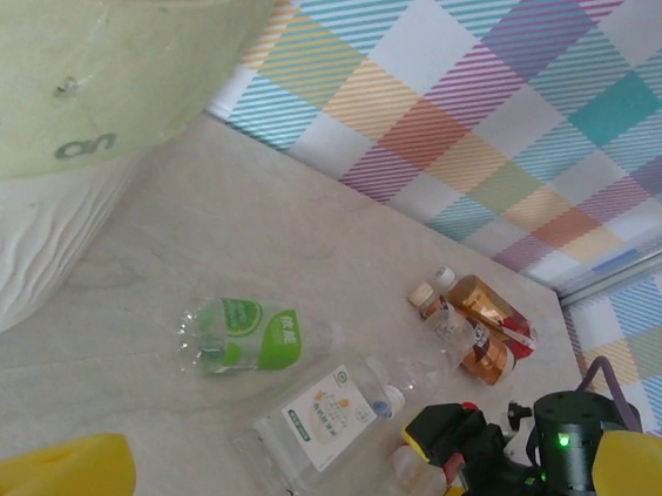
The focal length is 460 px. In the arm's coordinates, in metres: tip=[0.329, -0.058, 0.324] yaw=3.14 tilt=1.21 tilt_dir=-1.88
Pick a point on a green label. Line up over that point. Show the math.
Green label: at (281, 345)
Where the gripper would land: below the image
Error right in the image ≈ 0.108 m
Error up in the image ≈ 0.170 m
Image right, in the arm's axes = (cos(yaw), sin(yaw)) = (cos(3.14), sin(3.14)) = (-1.000, 0.002)
Image up, in the arm's axes = (-sin(yaw), cos(yaw)) = (-0.002, -1.000)
Move = error right · image right + error up · image up = 0.108 · (-1.000, 0.002) + 0.170 · (-0.002, -1.000) = (-0.108, -0.170) m
New position = tip + move = (0.329, -0.058) + (-0.108, -0.170) = (0.221, -0.228) m
Distance to move = √((-0.108)² + (-0.170)²) = 0.201 m
Already lined up (within 0.02 m)? 0.201 ≥ 0.02, so no
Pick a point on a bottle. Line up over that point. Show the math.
Bottle: at (229, 334)
Where the gripper would land: below the image
Error right in the image ≈ 0.060 m
Error up in the image ≈ 0.163 m
Image right, in the arm's axes = (cos(yaw), sin(yaw)) = (cos(3.14), sin(3.14)) = (-1.000, 0.002)
Image up, in the arm's axes = (-sin(yaw), cos(yaw)) = (-0.002, -1.000)
Move = error right · image right + error up · image up = 0.060 · (-1.000, 0.002) + 0.163 · (-0.002, -1.000) = (-0.060, -0.163) m
New position = tip + move = (0.329, -0.058) + (-0.060, -0.163) = (0.269, -0.221) m
Distance to move = √((-0.060)² + (-0.163)²) = 0.174 m
Already lined up (within 0.02 m)? 0.174 ≥ 0.02, so no
